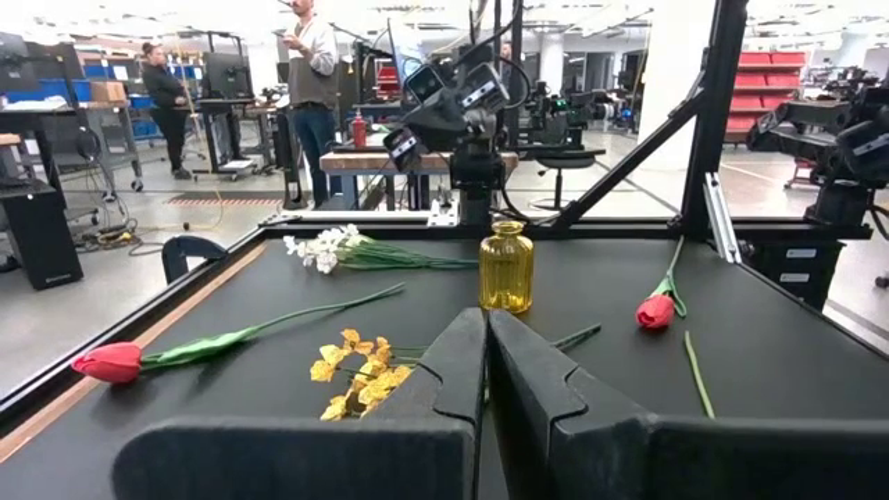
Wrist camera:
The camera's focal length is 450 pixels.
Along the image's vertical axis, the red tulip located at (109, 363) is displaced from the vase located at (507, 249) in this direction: down.
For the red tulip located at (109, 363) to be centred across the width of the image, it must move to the right.
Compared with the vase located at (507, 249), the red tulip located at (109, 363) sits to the left in the photo.
